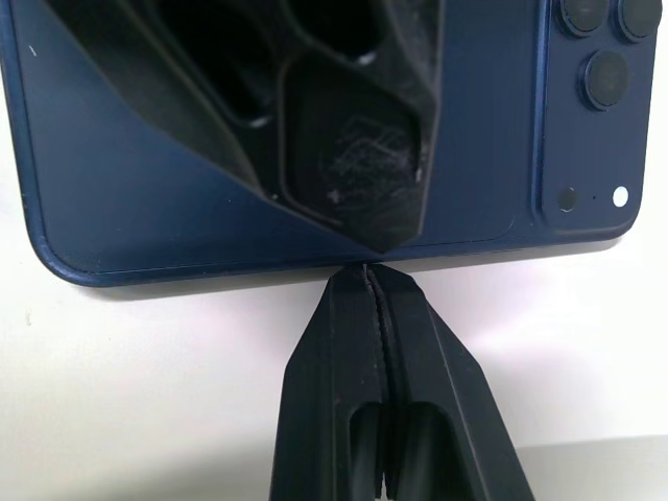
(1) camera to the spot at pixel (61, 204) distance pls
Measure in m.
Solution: 0.079 m
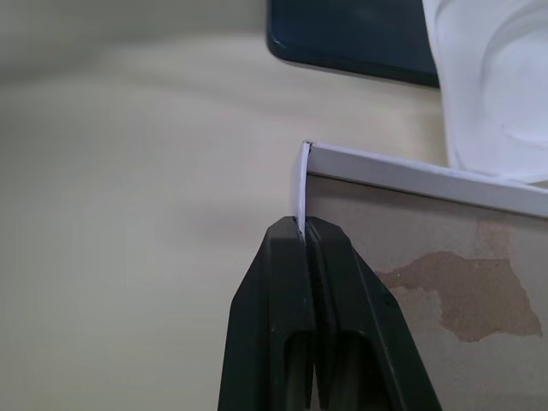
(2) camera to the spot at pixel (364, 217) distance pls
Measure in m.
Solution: 0.112 m
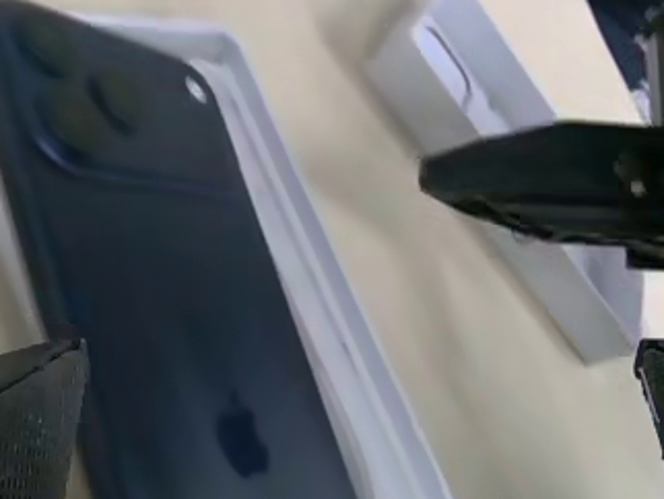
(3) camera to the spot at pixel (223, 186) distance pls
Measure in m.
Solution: 0.201 m
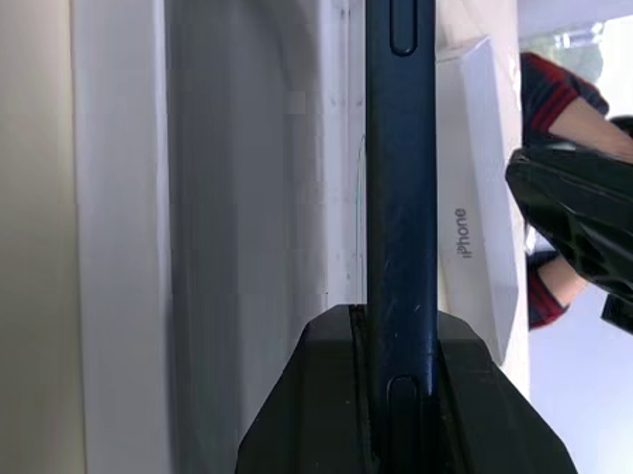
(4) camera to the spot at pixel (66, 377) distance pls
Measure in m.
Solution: 0.096 m
